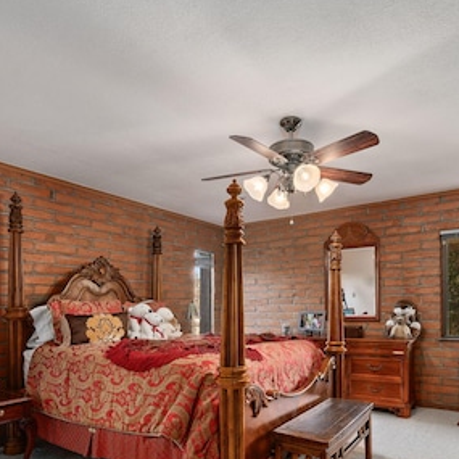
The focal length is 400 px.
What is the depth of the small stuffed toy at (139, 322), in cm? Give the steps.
Opposite edges: (141, 301), (141, 339)
Actual size ≈ 38.4 cm
Size in pixels = 339 - 301 = 38 px
Depth = focal length * actual size / size in pixels = 400 * 38.4 / 38 = 404.2 cm
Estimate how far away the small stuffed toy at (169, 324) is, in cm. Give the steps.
Opposite edges: (159, 307), (178, 338)
Actual size ≈ 39.4 cm
Size in pixels = sqrt((178 - 159)^2 + (338 - 307)^2) = 36 px
Depth = focal length * actual size / size in pixels = 400 * 39.4 / 36 = 437.8 cm
